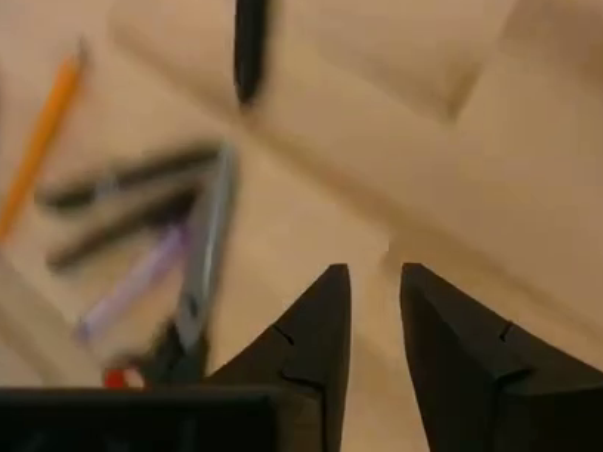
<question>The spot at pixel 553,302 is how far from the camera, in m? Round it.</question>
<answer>0.15 meters</answer>
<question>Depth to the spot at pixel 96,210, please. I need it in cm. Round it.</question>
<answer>26 centimeters</answer>
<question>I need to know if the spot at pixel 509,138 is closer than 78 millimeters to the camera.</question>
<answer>nope</answer>
